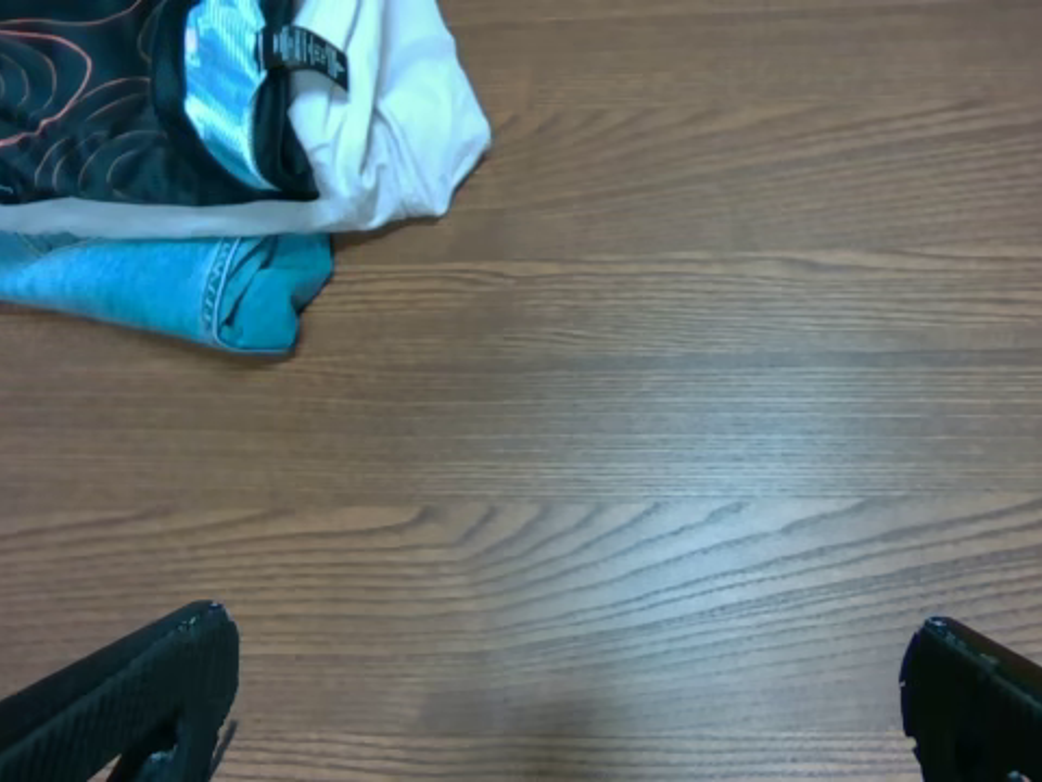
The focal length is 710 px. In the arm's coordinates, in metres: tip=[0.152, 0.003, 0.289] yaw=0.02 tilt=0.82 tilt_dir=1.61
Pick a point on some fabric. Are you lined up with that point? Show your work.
Fabric: pixel (218, 292)
Spot straight below the gripper: (581, 656)
Gap right in the picture: about -0.216 m
Gap up in the picture: about 0.199 m
Picture right, in the arm's axes = (cos(yaw), sin(yaw)) = (cos(0.02), sin(0.02)) = (1.000, 0.020)
Picture up, in the arm's axes = (-sin(yaw), cos(yaw)) = (-0.020, 1.000)
Move = gap right * picture right + gap up * picture up = -0.216 * (1.000, 0.020) + 0.199 * (-0.020, 1.000) = (-0.220, 0.195) m
New position = tip + move = (0.152, 0.003) + (-0.220, 0.195) = (-0.068, 0.198) m
Distance to move = sqrt((-0.220)^2 + 0.195^2) = 0.294 m
Lined up (within 0.02 m)? 0.294 >= 0.02, so no
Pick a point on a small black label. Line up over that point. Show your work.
Small black label: pixel (296, 51)
Spot straight below the gripper: (581, 656)
Gap right in the picture: about -0.162 m
Gap up in the picture: about 0.317 m
Picture right, in the arm's axes = (cos(yaw), sin(yaw)) = (cos(0.02), sin(0.02)) = (1.000, 0.020)
Picture up, in the arm's axes = (-sin(yaw), cos(yaw)) = (-0.020, 1.000)
Move = gap right * picture right + gap up * picture up = -0.162 * (1.000, 0.020) + 0.317 * (-0.020, 1.000) = (-0.168, 0.314) m
New position = tip + move = (0.152, 0.003) + (-0.168, 0.314) = (-0.016, 0.317) m
Distance to move = sqrt((-0.168)^2 + 0.314^2) = 0.356 m
Lined up before the move (within 0.02 m)? 0.356 >= 0.02, so no
